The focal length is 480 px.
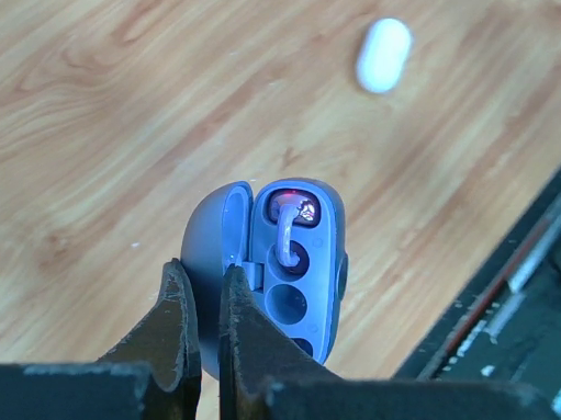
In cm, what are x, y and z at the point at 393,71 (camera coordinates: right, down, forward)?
(9.5, -11.9, 42.6)

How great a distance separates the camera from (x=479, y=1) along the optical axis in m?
0.499

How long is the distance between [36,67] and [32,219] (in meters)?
0.110

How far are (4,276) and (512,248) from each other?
0.459 metres

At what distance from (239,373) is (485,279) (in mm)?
461

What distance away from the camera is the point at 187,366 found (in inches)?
2.94

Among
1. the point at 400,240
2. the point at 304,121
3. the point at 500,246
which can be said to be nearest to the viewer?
the point at 304,121

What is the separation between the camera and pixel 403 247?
0.441 meters

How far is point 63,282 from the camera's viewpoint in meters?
0.320

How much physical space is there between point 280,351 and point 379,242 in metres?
0.358

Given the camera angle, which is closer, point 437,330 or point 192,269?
point 192,269

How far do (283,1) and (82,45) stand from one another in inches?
6.82

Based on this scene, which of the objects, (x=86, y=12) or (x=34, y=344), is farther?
(x=86, y=12)

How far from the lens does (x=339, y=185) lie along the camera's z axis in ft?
1.374

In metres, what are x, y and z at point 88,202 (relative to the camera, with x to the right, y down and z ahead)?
(-0.140, -0.006, 0.331)

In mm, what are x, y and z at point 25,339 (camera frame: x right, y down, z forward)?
(-177, 90, 307)

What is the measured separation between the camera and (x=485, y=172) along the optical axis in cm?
48.6

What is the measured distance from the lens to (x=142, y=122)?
35.2cm

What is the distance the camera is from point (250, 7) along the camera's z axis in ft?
1.299

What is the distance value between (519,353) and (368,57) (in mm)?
316

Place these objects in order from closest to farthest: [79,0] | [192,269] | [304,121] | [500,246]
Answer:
[192,269], [79,0], [304,121], [500,246]

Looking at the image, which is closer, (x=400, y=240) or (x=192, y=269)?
(x=192, y=269)

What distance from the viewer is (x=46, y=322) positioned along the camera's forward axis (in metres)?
0.313
